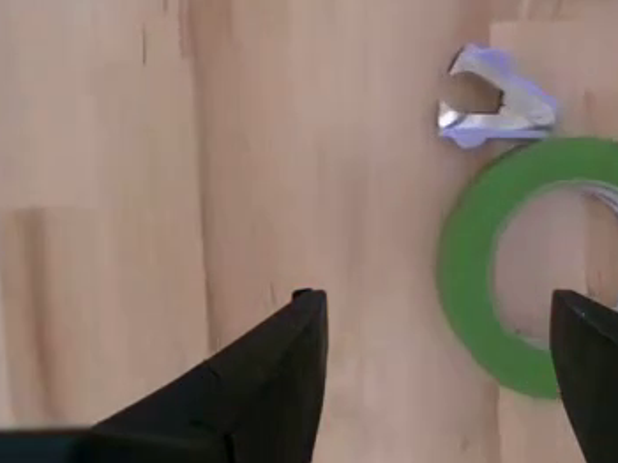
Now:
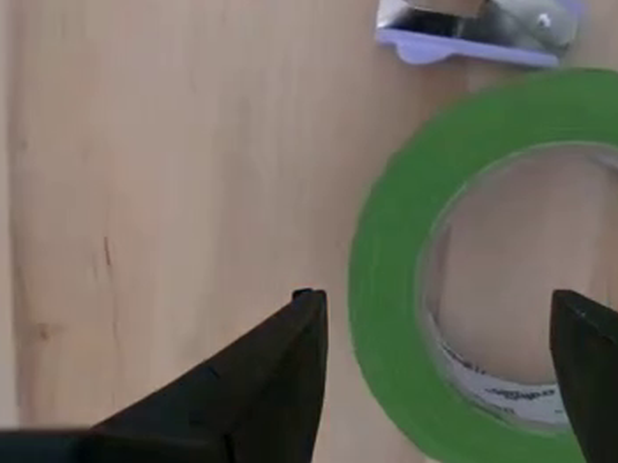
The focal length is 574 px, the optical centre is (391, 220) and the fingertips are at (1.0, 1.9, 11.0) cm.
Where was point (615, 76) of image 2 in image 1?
[581, 139]
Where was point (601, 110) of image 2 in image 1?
[579, 161]
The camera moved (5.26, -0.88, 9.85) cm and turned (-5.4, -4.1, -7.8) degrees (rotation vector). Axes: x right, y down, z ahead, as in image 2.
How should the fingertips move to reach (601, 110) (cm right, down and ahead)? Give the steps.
Match in image 1: (579, 161)
Lens distortion: small
Corrected for the turn = (579, 161) rotated by (5.4, 4.1, 7.8) degrees = (639, 134)
Disparity in x = 639 - 601 = 38 px
Pixels from centre = 639 - 391 = 248 px
Depth = (focal length · move right - pixels from centre · move ahead) / disparity = (574 · 5.26 - 248 · 9.85) / 38 = (3019.24 - 2442.8) / 38 = 576.44 / 38 = 15.2 cm
Right of the camera = (x - centre x) · depth / focal length = (601 - 391) · 15.2 / 574 = 5.6 cm
Down from the camera = (y - centre y) · depth / focal length = (110 - 220) · 15.2 / 574 = -2.9 cm
From the fingertips = (right, down, depth) - fingertips = (5.6, -2.9, 15.2) - (1.0, 1.9, 11.0) = (4.6, -4.8, 4.2) cm
If I closed now, would that point be between the fingertips? no
